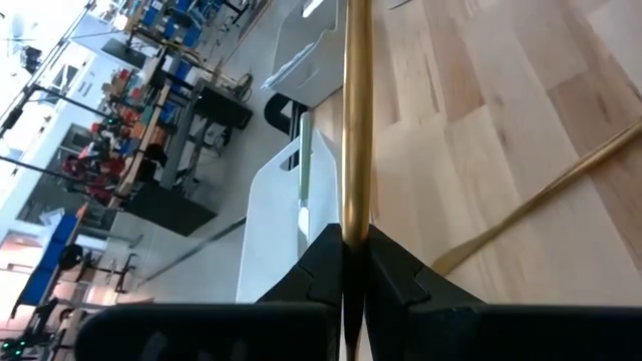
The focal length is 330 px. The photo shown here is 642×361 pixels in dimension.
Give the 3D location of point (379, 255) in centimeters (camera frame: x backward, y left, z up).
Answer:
(-8.0, -1.4, -1.8)

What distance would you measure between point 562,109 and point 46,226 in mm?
5039

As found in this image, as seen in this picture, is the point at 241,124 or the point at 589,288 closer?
the point at 589,288

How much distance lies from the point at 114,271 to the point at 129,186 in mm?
2226

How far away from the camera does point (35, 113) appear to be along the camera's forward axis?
11.580ft

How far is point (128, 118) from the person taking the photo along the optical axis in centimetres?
357.1

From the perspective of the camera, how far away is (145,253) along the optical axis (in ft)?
16.031

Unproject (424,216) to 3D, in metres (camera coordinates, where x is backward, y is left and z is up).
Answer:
(-0.303, -0.095, -0.031)

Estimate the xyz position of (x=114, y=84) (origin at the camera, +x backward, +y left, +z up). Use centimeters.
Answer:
(-394.6, 255.3, 120.8)

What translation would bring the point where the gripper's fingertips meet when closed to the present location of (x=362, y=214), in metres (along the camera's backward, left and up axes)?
(0.021, -0.001, 0.011)

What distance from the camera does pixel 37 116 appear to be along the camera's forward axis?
3.537m

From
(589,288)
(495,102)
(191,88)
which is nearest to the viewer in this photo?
(589,288)

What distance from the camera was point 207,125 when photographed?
408.7 cm

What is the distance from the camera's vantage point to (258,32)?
454.8 cm

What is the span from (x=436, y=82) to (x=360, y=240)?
31.8 centimetres

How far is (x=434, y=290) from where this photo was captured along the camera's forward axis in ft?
0.206

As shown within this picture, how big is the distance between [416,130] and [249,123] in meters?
3.422

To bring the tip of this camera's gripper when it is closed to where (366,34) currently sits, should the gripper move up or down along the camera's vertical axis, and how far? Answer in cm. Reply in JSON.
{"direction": "up", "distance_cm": 6.0}

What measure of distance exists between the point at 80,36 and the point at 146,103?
131.1 cm

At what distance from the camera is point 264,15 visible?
4668 mm

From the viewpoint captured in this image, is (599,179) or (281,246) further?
(281,246)

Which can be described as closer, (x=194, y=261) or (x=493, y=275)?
(x=493, y=275)

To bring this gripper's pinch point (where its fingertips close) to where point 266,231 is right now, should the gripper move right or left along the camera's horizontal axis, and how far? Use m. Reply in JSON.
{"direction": "left", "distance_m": 0.082}

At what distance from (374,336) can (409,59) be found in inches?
15.52

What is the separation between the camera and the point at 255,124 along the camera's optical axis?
3.451 metres

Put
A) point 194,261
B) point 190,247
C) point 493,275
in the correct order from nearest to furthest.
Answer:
point 493,275 → point 194,261 → point 190,247

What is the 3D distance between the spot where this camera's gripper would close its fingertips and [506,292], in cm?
17.5
